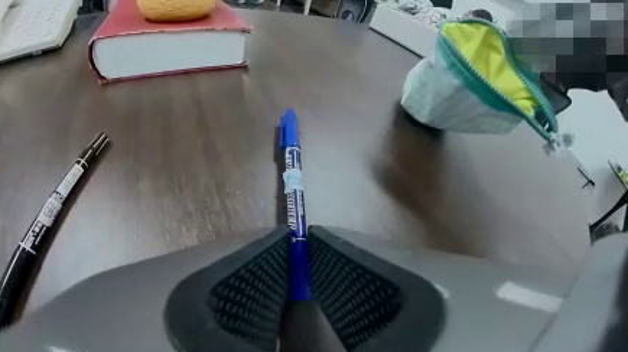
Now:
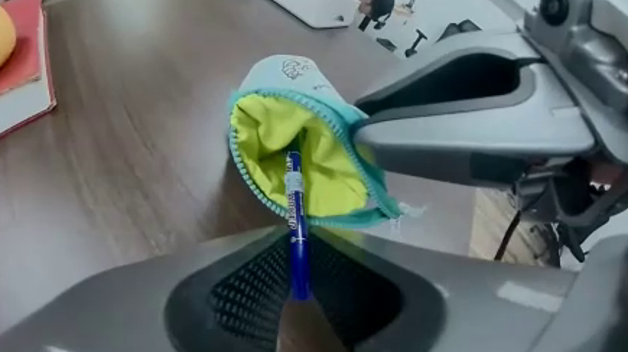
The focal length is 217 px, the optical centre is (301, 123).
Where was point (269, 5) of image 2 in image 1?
[384, 40]
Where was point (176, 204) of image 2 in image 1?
[380, 149]
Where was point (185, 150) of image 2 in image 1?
[373, 116]
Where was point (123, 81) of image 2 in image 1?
[301, 64]
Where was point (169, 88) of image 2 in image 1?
[342, 76]
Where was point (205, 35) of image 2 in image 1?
[350, 50]
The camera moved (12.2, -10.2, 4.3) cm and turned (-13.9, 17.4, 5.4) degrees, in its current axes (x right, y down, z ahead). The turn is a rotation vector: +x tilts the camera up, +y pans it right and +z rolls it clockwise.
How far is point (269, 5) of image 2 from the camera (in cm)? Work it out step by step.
Same point in image 1: (384, 40)
Lens distortion: too large to triangulate
Estimated depth ≈ 54.7 cm
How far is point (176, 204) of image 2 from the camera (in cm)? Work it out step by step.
Same point in image 1: (380, 149)
Lens distortion: too large to triangulate
Estimated depth ≈ 17.1 cm
